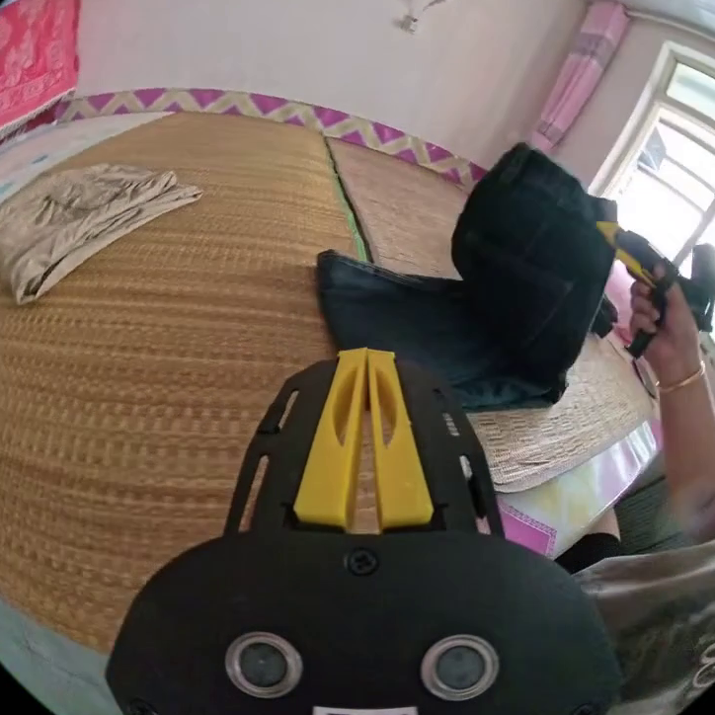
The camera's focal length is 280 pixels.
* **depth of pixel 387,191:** 98 cm
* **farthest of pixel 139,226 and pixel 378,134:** pixel 378,134
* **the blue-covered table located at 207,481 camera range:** no blue-covered table visible
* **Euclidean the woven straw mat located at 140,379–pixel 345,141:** 199 cm
